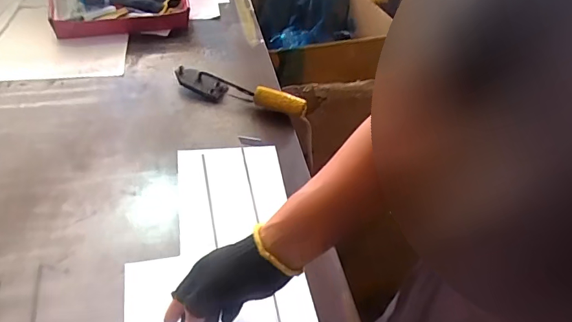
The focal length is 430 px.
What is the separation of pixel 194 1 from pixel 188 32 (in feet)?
0.438

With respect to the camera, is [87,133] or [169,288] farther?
[87,133]

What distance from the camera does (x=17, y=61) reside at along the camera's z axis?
90.1 cm

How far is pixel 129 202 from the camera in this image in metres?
0.671

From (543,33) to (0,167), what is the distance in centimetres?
79.9

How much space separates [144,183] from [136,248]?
4.86 inches

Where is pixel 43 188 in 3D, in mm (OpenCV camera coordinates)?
(-388, 44, 668)

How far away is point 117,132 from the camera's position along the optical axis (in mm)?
771

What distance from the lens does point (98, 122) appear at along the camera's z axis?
2.580 feet

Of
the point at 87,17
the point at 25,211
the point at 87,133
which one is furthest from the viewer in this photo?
the point at 87,17

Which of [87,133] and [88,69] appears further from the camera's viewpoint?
[88,69]

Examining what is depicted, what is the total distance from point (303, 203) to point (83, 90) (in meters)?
0.591

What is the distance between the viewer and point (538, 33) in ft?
1.629

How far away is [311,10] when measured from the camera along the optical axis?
5.550 feet

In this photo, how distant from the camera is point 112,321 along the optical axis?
1.801 feet

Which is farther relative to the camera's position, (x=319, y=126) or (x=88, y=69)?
(x=319, y=126)

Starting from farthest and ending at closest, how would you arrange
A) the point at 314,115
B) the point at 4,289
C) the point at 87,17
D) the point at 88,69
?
the point at 314,115, the point at 87,17, the point at 88,69, the point at 4,289

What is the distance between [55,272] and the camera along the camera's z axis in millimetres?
589

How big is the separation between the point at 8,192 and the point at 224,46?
0.543 m

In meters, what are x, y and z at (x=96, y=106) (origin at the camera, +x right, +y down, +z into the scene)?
(-0.366, -0.105, 0.810)

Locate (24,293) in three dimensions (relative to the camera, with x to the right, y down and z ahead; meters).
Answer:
(-0.348, 0.177, 0.564)

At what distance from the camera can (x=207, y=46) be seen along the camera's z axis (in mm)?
987

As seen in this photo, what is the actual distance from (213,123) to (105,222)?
27.3 centimetres
